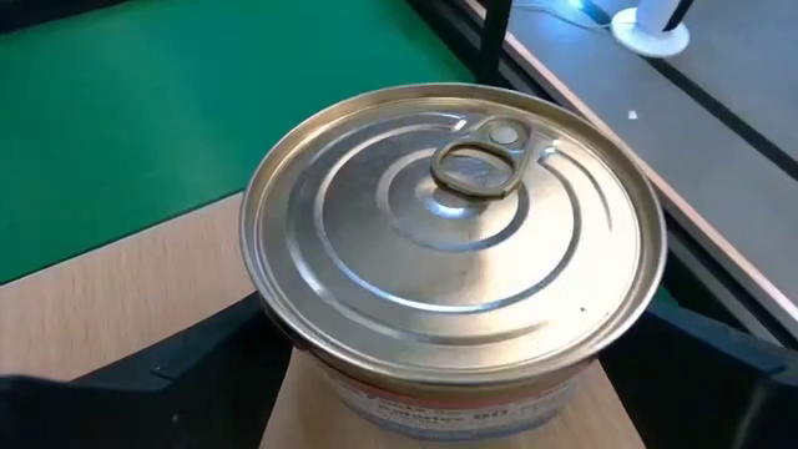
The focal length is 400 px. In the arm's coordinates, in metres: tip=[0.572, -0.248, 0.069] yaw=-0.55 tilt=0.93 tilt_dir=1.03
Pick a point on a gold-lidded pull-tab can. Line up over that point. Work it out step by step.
Gold-lidded pull-tab can: at (455, 237)
Going straight down, the gripper lands at: (441, 294)
Gap right in the picture ≈ 0.001 m
Gap up in the picture ≈ -0.001 m
Picture right, in the arm's axes = (cos(yaw), sin(yaw)) = (cos(-0.55), sin(-0.55)) = (0.853, -0.523)
Picture up, in the arm's axes = (-sin(yaw), cos(yaw)) = (0.523, 0.853)
Move = gap right × picture right + gap up × picture up = 0.001 × (0.853, -0.523) + (-0.001) × (0.523, 0.853) = (0.000, -0.001) m
Goal = tip + move = (0.572, -0.248) + (0.000, -0.001) = (0.572, -0.249) m
Length of the move = √(0.000² + (-0.001)²) = 0.001 m
Lined up already (within 0.02 m)? 0.001 < 0.02, so yes
